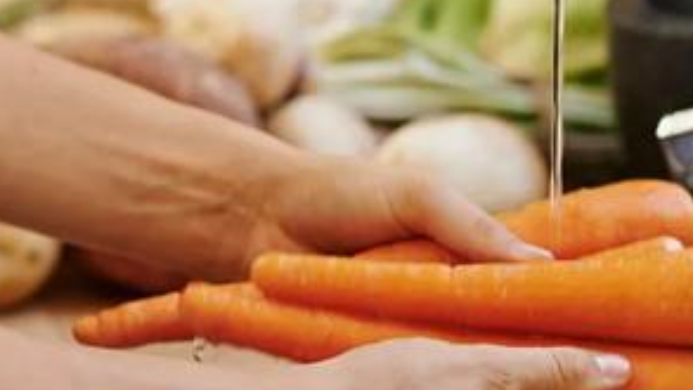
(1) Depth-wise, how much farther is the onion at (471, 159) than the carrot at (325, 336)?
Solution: 0.31 metres
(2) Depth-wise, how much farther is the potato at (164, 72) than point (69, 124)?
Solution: 0.26 metres
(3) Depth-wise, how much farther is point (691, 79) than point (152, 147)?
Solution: 0.19 metres
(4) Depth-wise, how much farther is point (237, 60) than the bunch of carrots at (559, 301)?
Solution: 0.44 metres
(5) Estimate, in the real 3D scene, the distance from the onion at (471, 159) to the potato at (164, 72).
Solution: 0.16 metres
